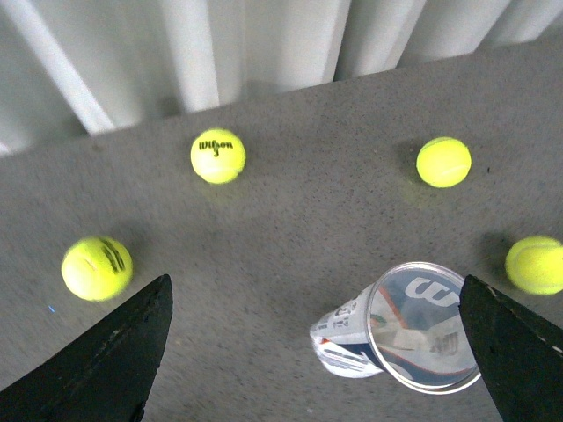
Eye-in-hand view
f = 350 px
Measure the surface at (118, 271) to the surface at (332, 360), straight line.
About 242 mm.
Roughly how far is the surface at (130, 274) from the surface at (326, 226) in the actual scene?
roughly 244 mm
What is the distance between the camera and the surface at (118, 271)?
Around 380 mm.
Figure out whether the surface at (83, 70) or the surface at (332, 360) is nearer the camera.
Looks like the surface at (332, 360).
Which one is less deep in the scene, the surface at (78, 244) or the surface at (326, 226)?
The surface at (78, 244) is closest.
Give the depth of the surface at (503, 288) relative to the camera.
433 mm or so.
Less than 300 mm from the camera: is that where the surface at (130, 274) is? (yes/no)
No
